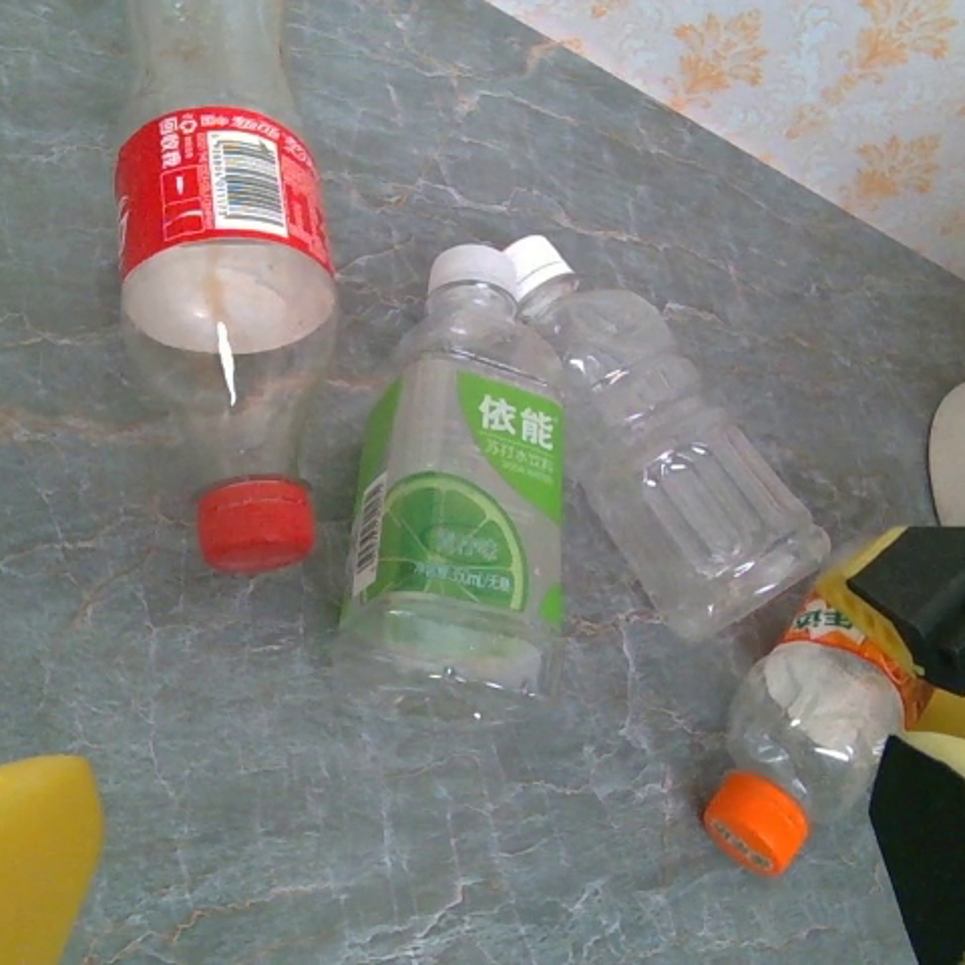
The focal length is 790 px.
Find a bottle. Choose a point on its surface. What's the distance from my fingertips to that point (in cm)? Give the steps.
Where the fingertips would meet: at (482, 777), depth ≈ 9.4 cm
Bottle: at (230, 300), depth ≈ 21.1 cm
Forward = object depth - fingertip depth = 21.1 - 9.4 = 11.7 cm
Right of the fingertips ≈ -6.6 cm
Down from the fingertips ≈ -8.4 cm
Distance = sqrt(forward^2 + right^2 + down^2) = sqrt(11.7^2 + (-6.6)^2 + (-8.4)^2) = 15.8 cm
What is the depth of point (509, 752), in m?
0.259
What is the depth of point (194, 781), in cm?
21.3
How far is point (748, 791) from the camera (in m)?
0.260
